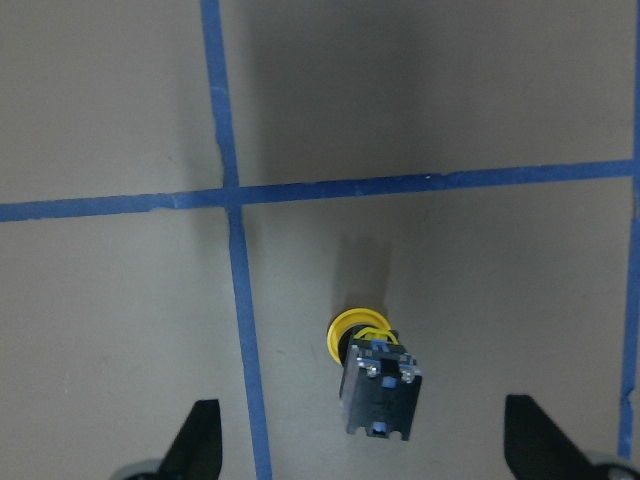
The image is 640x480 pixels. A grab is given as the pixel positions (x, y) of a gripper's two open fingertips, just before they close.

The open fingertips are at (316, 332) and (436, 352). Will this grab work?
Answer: Yes

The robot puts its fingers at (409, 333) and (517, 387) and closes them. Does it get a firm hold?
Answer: No

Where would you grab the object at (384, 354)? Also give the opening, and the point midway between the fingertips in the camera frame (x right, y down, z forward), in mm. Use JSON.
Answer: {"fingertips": [[305, 363], [436, 382]], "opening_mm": 70, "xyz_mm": [26, 68, 240]}

